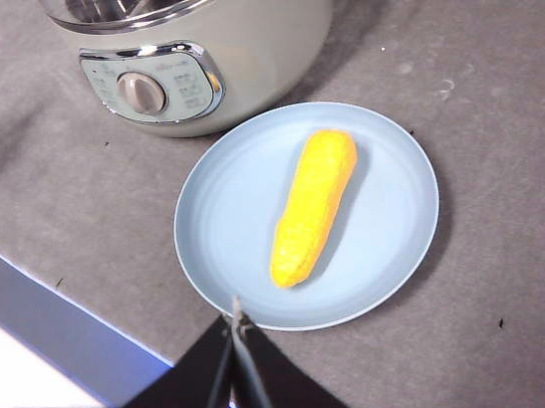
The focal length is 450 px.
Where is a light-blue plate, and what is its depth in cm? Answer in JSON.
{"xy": [216, 228], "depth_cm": 37.4}
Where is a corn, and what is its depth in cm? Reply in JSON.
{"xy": [313, 205], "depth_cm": 32.1}
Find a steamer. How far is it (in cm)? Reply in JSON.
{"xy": [256, 59], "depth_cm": 36.0}
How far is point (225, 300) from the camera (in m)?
0.331
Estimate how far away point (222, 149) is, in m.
0.397
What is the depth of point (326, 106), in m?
0.380
